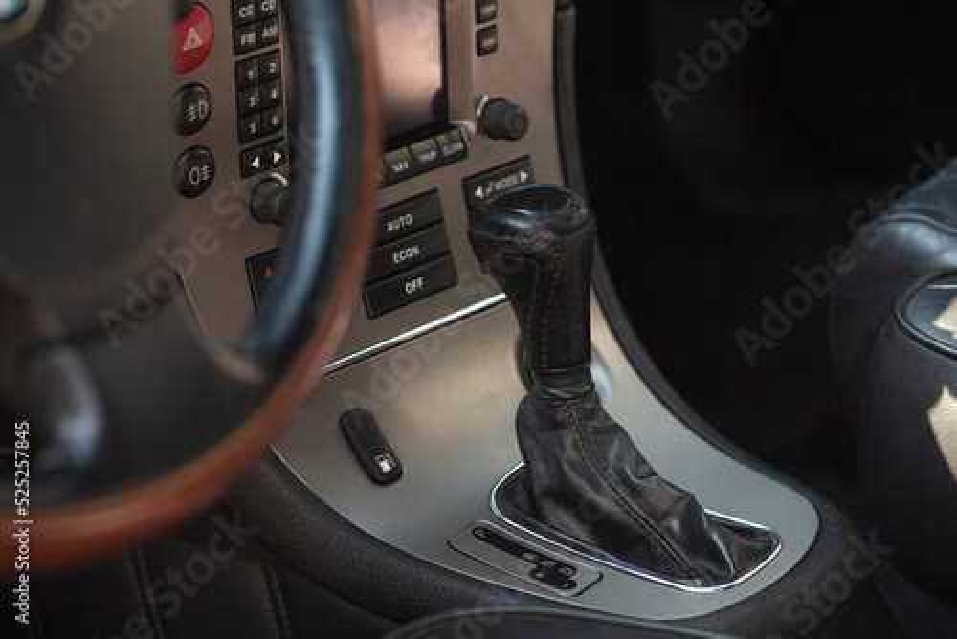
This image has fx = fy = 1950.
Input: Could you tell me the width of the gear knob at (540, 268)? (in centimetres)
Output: About 4.9 cm across.
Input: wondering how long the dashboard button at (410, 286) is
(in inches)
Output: 2.1 in.
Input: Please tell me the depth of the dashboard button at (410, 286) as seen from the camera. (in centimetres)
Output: I'd say 111.2 cm.
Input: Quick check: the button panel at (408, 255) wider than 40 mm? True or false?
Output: true
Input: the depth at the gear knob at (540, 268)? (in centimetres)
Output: It's roughly 98.5 cm from the lens.
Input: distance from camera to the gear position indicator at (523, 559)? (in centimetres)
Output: Estimated at 102.9 cm.
